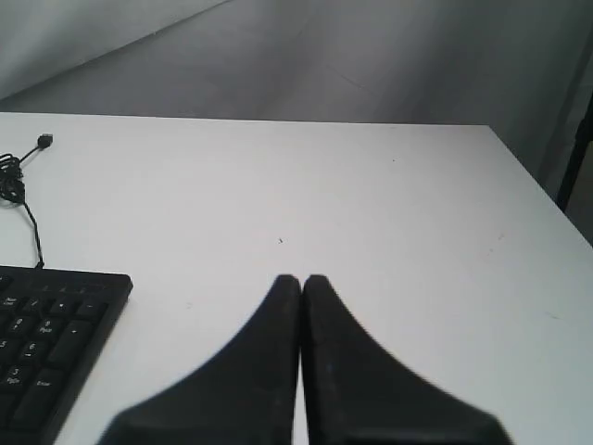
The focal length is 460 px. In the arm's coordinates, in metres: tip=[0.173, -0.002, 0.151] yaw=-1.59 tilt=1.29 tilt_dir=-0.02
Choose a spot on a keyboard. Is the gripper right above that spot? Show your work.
Keyboard: at (47, 347)
Spot straight below the gripper: below the image
Offset right in the image ~ -0.156 m
Offset up in the image ~ 0.108 m
Image right, in the arm's axes = (cos(yaw), sin(yaw)) = (cos(-1.59), sin(-1.59)) = (-0.019, -1.000)
Image up, in the arm's axes = (-sin(yaw), cos(yaw)) = (1.000, -0.019)
Move = offset right * image right + offset up * image up = -0.156 * (-0.019, -1.000) + 0.108 * (1.000, -0.019) = (0.111, 0.154) m
Goal = tip + move = (0.173, -0.002) + (0.111, 0.154) = (0.284, 0.152) m
Length of the move = sqrt(0.111**2 + 0.154**2) = 0.190 m
Lined up (within 0.02 m)? 0.190 >= 0.02, so no
